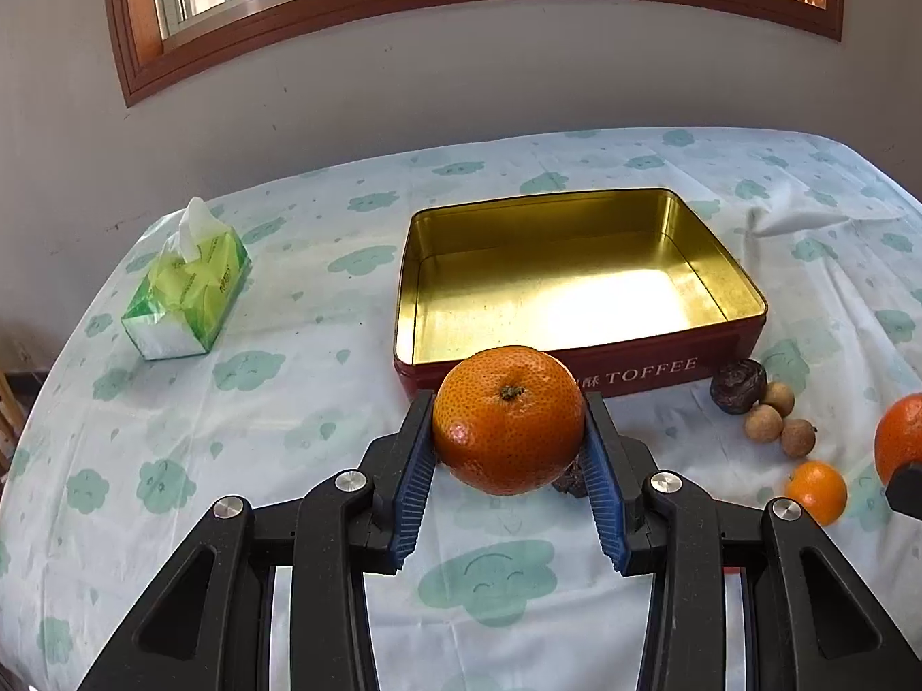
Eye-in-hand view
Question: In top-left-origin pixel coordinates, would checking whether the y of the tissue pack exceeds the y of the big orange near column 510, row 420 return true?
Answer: No

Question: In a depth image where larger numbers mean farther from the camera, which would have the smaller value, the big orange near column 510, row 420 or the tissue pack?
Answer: The big orange

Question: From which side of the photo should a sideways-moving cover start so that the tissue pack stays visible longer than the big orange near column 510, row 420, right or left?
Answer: Right

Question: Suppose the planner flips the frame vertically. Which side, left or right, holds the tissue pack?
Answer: Left

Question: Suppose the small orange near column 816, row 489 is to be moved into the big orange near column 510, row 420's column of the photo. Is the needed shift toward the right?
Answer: No

